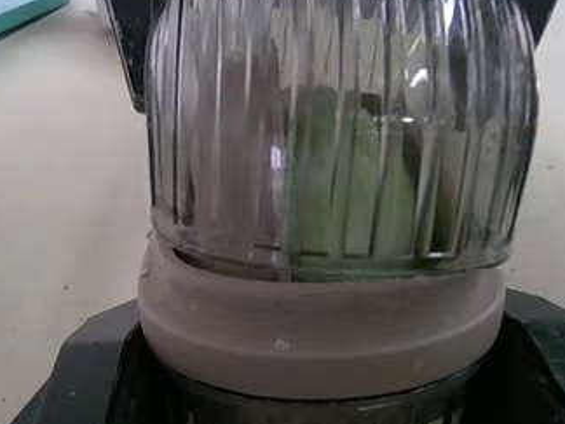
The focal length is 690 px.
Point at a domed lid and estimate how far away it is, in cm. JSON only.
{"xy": [340, 109], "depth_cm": 6.1}
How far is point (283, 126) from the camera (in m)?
0.06
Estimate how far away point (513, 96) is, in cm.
6.6
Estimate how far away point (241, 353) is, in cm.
6.6
